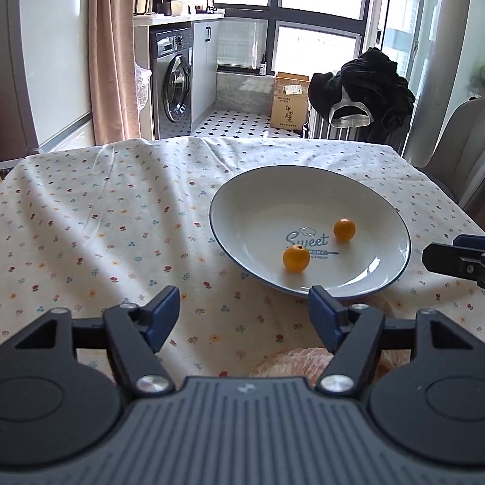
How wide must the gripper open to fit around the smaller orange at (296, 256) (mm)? Roughly 25 mm.
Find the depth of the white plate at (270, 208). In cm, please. Roughly 35.2 cm.
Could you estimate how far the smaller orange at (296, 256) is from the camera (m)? Roughly 0.277 m.
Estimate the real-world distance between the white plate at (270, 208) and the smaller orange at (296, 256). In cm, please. Roughly 8.9 cm.
